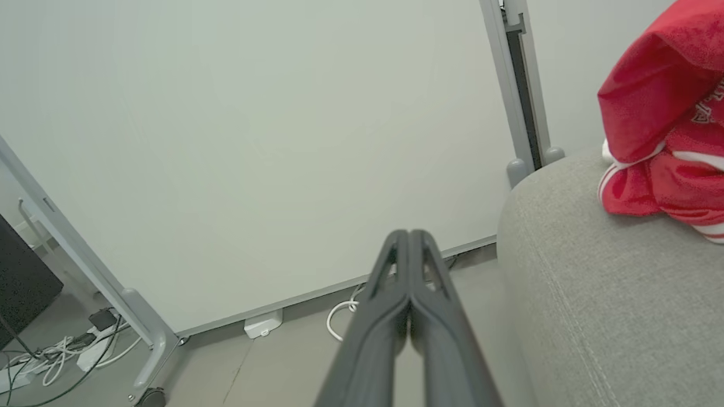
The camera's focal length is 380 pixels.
Operator: How far does point (273, 289) lie from the point of view of this shot?
Options: 50 centimeters | 26 centimeters | 96 centimeters | 14 centimeters
Robot: 96 centimeters
Operator: What's the z-distance of point (215, 254) from the camera?
Options: 92 centimeters | 185 centimeters | 46 centimeters
Robot: 92 centimeters
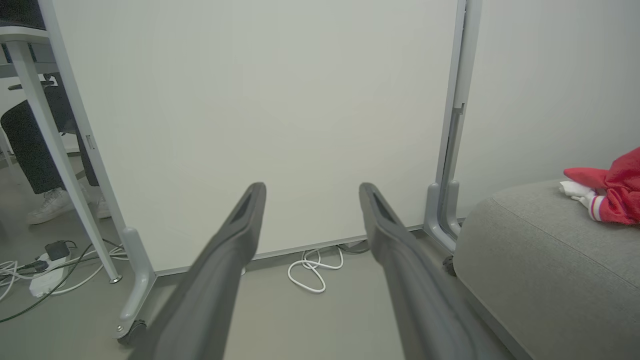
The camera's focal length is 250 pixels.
Operator: How far does point (557, 35) lie from the point of view of this shot?
Options: 48 centimeters | 32 centimeters | 72 centimeters
Robot: 72 centimeters
Operator: What's the z-distance of point (470, 177) from the camera?
Options: 86 centimeters | 174 centimeters | 350 centimeters | 705 centimeters
Robot: 86 centimeters
